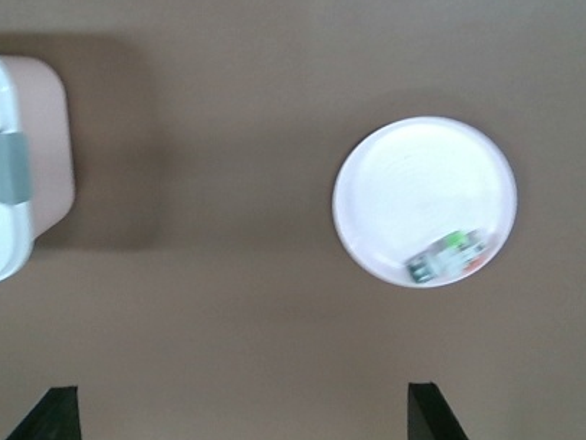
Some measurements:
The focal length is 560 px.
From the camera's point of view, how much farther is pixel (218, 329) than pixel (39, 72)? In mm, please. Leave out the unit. 120
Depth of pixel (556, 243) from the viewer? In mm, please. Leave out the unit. 597
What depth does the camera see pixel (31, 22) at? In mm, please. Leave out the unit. 609
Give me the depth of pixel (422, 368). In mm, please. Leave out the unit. 663
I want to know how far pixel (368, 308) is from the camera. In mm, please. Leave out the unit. 650
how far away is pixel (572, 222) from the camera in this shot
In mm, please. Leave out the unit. 588
